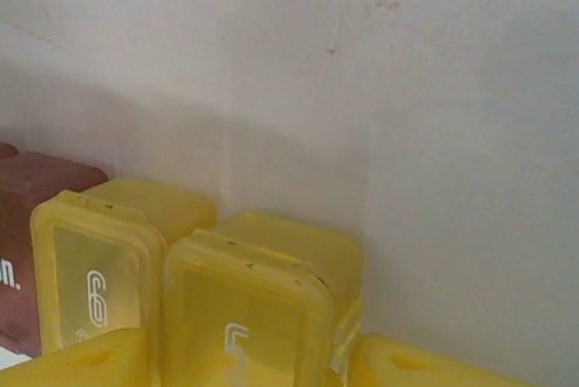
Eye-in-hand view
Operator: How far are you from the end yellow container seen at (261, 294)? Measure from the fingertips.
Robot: That's about 2.2 cm.
